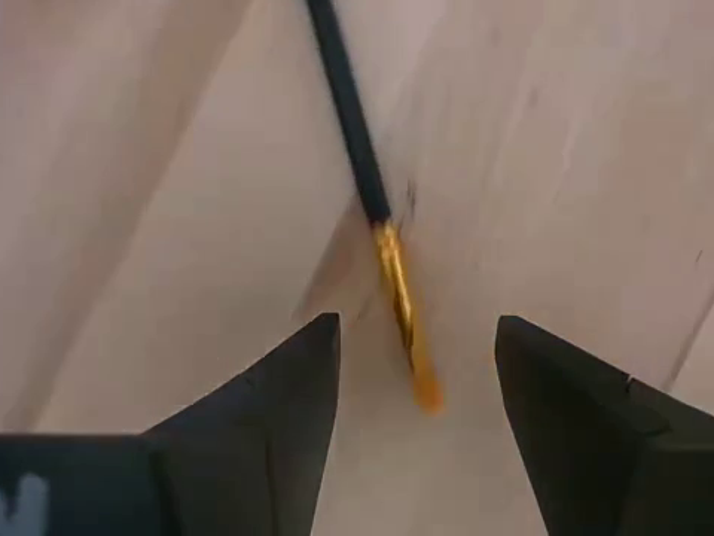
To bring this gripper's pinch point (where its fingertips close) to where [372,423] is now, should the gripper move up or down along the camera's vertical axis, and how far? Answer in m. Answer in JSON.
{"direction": "down", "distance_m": 0.019}

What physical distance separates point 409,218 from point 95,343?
0.268ft

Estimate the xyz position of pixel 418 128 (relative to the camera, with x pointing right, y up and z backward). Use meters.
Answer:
(0.015, 0.034, -0.116)

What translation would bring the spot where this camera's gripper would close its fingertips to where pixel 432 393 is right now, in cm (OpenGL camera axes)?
(0.3, -1.2, -0.9)

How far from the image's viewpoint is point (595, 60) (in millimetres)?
115

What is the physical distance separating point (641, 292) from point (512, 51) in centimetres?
6.8

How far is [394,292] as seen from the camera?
117mm

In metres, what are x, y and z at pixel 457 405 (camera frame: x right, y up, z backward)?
(0.025, -0.034, -0.118)

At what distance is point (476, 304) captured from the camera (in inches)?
4.63

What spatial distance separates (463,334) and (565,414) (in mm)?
46

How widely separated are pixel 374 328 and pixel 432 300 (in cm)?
1.6

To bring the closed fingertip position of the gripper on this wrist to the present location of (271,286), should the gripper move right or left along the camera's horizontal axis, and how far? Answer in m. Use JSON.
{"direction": "left", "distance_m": 0.036}

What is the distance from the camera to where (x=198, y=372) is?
119 mm

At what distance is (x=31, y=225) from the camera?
118 mm

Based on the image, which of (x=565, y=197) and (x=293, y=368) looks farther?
(x=565, y=197)

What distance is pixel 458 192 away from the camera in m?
0.117

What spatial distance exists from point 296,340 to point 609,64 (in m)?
0.100

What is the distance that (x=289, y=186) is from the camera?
117 millimetres

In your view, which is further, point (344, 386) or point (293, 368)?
point (344, 386)

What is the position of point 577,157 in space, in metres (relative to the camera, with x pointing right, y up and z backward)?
(0.054, 0.027, -0.116)

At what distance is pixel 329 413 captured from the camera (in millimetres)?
93

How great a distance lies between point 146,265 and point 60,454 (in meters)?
0.089

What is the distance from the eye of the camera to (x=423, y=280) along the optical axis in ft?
0.385

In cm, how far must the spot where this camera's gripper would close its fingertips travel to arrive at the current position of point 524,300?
3.0
